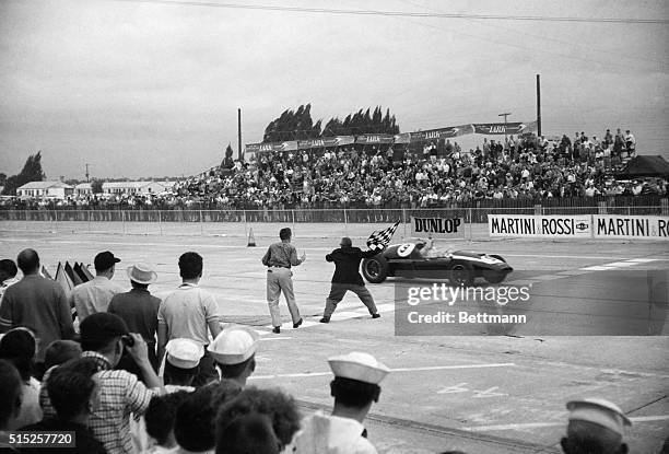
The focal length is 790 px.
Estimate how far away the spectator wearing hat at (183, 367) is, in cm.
468.8
